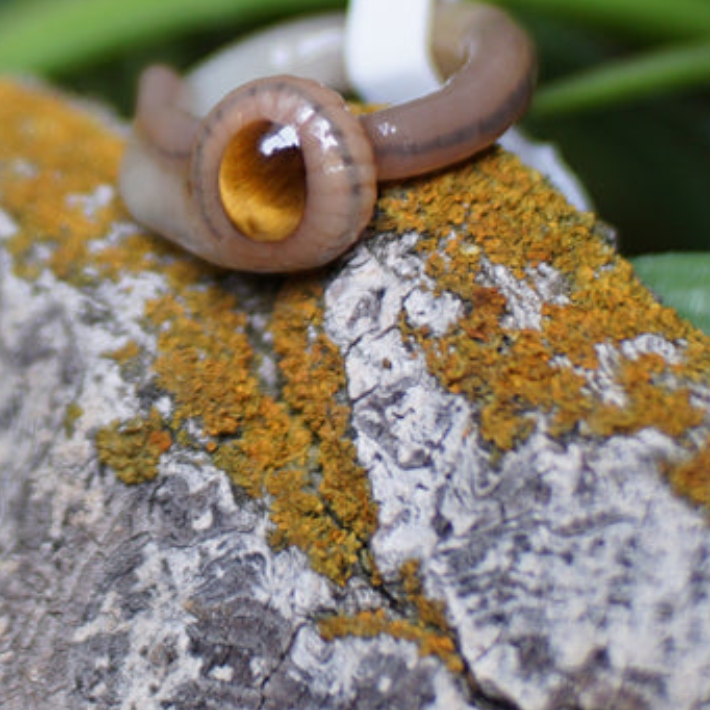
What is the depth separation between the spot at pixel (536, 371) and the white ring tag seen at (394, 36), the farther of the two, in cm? 2.0 centimetres
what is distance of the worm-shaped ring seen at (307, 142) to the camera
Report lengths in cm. 9.0 centimetres
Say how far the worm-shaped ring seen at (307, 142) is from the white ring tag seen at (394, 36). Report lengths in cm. 1.9 centimetres
